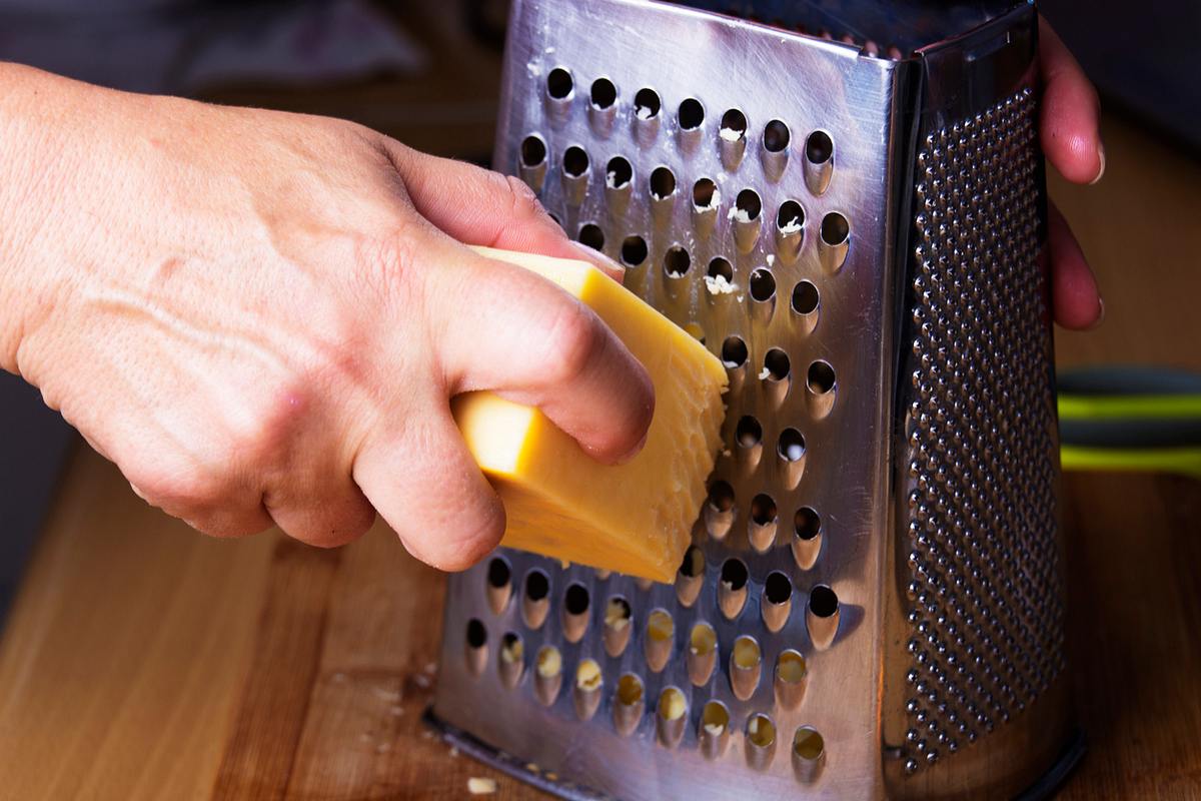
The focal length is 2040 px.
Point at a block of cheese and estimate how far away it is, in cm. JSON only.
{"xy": [586, 487], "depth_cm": 46.2}
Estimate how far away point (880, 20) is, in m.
0.520
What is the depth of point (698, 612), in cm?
52.7
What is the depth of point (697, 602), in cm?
52.6
